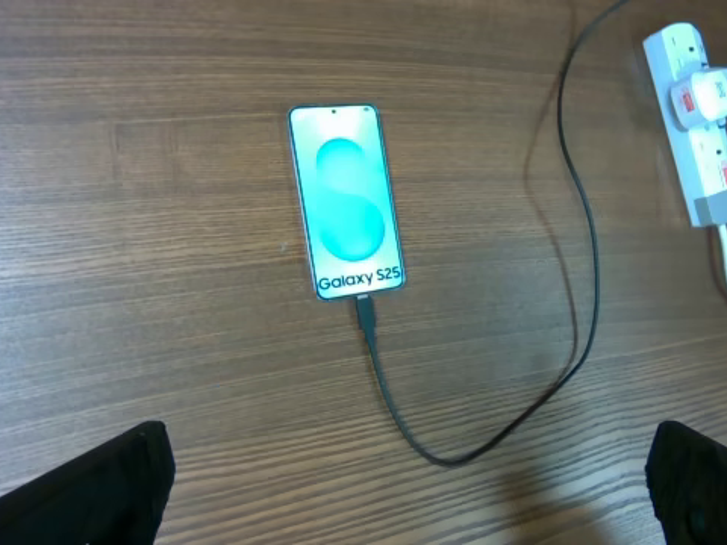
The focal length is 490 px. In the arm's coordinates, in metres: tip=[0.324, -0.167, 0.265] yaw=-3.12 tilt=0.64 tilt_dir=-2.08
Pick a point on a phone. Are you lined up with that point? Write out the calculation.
Phone: at (333, 130)
Going straight down, the gripper lands at: (276, 351)
Gap right in the picture ≈ 0.036 m
Gap up in the picture ≈ 0.166 m
Picture right, in the arm's axes = (cos(yaw), sin(yaw)) = (cos(-3.12), sin(-3.12)) = (-1.000, -0.022)
Picture up, in the arm's axes = (-sin(yaw), cos(yaw)) = (0.022, -1.000)
Move = gap right × picture right + gap up × picture up = 0.036 × (-1.000, -0.022) + 0.166 × (0.022, -1.000) = (-0.032, -0.167) m
New position = tip + move = (0.324, -0.167) + (-0.032, -0.167) = (0.292, -0.334) m
Distance to move = √((-0.032)² + (-0.167)²) = 0.170 m
Lined up (within 0.02 m)? 0.170 ≥ 0.02, so no
